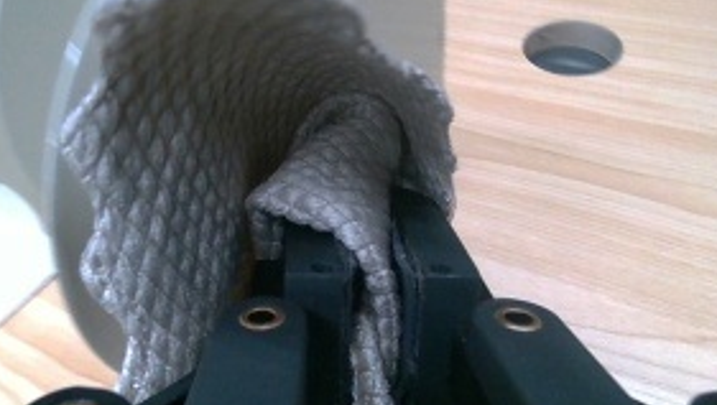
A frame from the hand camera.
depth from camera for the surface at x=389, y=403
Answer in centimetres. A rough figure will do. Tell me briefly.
The camera is 8 centimetres from the surface at x=389, y=403.
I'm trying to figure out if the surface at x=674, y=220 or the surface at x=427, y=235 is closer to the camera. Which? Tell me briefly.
The closer one is the surface at x=427, y=235.
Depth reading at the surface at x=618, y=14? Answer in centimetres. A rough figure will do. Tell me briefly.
It's roughly 33 centimetres from the lens.
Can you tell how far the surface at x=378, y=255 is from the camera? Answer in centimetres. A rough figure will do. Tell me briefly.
8 centimetres from the camera.
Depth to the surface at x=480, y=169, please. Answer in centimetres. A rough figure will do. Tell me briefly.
The camera is 26 centimetres from the surface at x=480, y=169.
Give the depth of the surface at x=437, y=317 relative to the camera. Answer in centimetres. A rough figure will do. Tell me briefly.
Maybe 8 centimetres.
